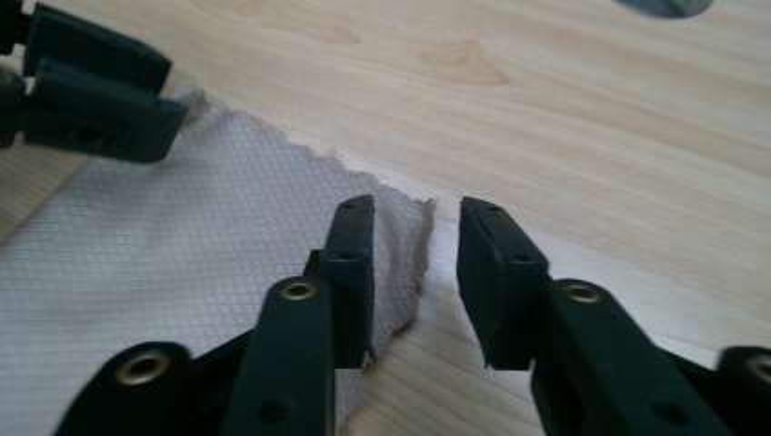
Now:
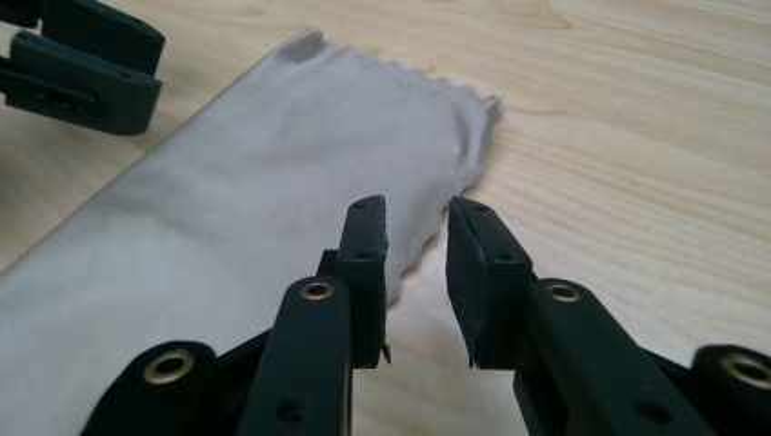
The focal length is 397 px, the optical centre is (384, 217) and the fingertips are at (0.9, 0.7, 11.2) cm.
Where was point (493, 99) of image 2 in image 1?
[419, 202]
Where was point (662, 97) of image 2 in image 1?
[620, 188]
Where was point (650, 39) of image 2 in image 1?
[601, 98]
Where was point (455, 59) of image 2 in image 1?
[364, 134]
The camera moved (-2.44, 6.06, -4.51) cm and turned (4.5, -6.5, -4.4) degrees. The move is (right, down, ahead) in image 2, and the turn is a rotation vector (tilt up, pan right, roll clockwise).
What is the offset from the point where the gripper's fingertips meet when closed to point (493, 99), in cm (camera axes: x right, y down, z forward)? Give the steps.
Match in image 1: (419, 202)
Lens distortion: small
With the camera's turn undone = (419, 202) rotated by (-4.5, 6.5, 4.4) degrees = (465, 238)
Shift in y = 238 - 99 = 139 px
Pixels from centre = 238 - 217 = 21 px
Depth = (focal length * move down - pixels from centre * move ahead) / shift = (397 * 6.06 - 21 * (-4.51)) / 139 = (2405.82 - (-94.71)) / 139 = 2500.53 / 139 = 18.0 cm
Right of the camera = (x - centre x) * depth / focal length = (493 - 384) * 18.0 / 397 = 4.9 cm
Down from the camera = (y - centre y) * depth / focal length = (99 - 217) * 18.0 / 397 = -5.4 cm
From the fingertips = (right, down, depth) - fingertips = (4.9, -5.4, 18.0) - (0.9, 0.7, 11.2) = (4.0, -6.1, 6.8) cm
Is that point where the fingertips would close? no
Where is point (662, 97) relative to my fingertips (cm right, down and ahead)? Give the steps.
Match in image 1: (620, 188)
Lens distortion: small
With the camera's turn undone = (620, 188) rotated by (-4.5, 6.5, 4.4) degrees = (686, 240)
Shift in y = 240 - 97 = 143 px
Pixels from centre = 240 - 217 = 23 px
Depth = (focal length * move down - pixels from centre * move ahead) / shift = (397 * 6.06 - 23 * (-4.51)) / 143 = (2405.82 - (-103.73)) / 143 = 2509.55 / 143 = 17.5 cm
Right of the camera ≈ 12.4 cm
Down from the camera ≈ -5.4 cm
From the fingertips = (right, down, depth) - fingertips = (12.4, -5.4, 17.5) - (0.9, 0.7, 11.2) = (11.5, -6.1, 6.3) cm
Is that point where the fingertips would close? no
